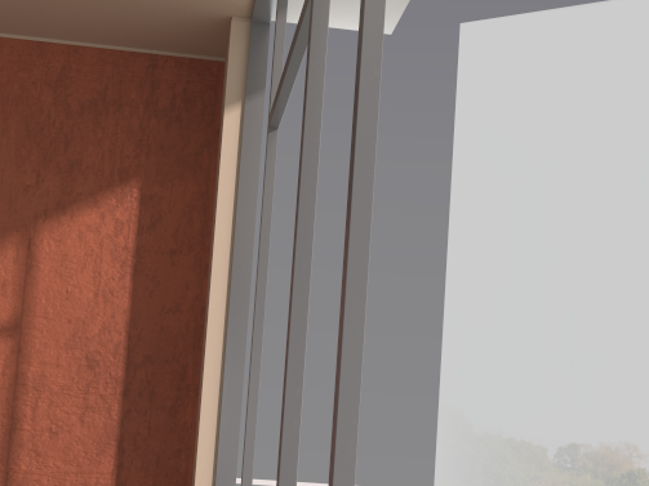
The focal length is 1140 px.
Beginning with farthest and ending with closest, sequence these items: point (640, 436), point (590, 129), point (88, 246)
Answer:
point (590, 129) > point (640, 436) > point (88, 246)

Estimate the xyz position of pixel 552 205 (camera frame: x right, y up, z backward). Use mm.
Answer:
(4476, 725, -22532)

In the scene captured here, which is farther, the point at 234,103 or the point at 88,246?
the point at 88,246

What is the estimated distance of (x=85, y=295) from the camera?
18.2 feet

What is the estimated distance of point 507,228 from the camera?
22.9m

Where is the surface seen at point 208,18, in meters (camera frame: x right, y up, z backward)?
(-0.53, 1.02, -5.33)

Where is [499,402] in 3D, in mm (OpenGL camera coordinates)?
(3447, -3141, -22298)

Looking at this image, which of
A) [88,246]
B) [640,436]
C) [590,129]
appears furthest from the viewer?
[590,129]

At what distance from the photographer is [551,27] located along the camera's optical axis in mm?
23314

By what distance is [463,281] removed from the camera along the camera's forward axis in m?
23.2

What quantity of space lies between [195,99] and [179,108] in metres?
0.09

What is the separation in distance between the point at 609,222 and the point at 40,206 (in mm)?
17622

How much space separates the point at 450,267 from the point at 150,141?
18.1m

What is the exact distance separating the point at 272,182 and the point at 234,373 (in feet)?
3.81

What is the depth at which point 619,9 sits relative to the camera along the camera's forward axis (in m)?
22.6

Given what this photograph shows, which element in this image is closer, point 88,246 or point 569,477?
point 88,246

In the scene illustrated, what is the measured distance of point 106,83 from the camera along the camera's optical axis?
5745mm

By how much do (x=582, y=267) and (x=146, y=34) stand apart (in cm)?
1744

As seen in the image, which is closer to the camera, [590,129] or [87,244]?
[87,244]

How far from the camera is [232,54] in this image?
207 inches

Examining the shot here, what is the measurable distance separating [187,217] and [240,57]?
0.88 meters

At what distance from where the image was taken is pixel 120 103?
5739mm

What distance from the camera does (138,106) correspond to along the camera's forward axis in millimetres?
5747
